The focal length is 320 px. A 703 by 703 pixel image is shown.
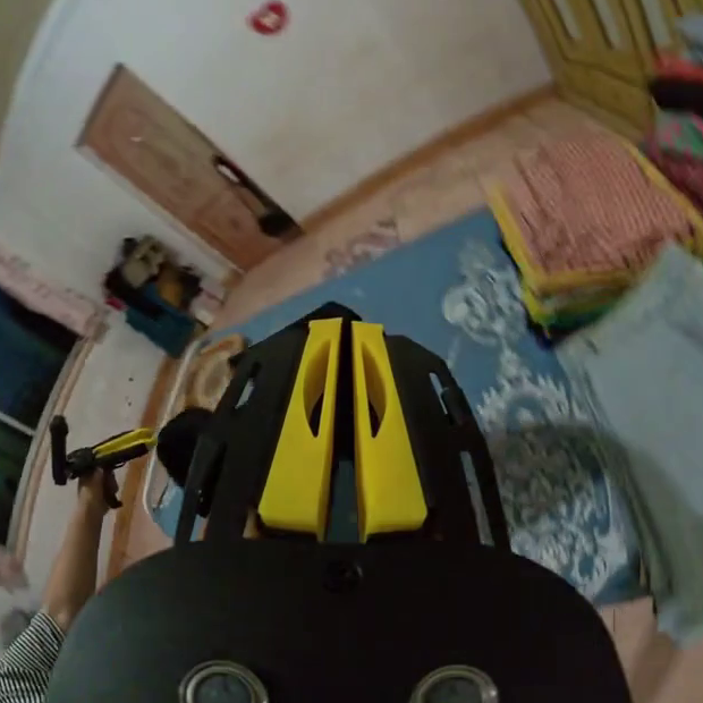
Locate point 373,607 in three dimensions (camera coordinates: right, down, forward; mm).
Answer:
(4, 42, 43)

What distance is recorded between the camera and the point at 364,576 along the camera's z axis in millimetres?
47

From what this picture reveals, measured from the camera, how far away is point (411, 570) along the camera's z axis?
1.89 inches

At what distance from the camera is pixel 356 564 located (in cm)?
4.9

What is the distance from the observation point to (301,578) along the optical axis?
4.6 centimetres

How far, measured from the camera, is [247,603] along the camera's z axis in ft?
0.14

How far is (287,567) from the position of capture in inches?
1.87

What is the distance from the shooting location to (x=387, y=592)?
0.04m

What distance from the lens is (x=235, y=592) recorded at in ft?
0.14

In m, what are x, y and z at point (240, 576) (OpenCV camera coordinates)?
(-0.018, 0.039, 0.045)

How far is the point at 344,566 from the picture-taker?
0.05 meters
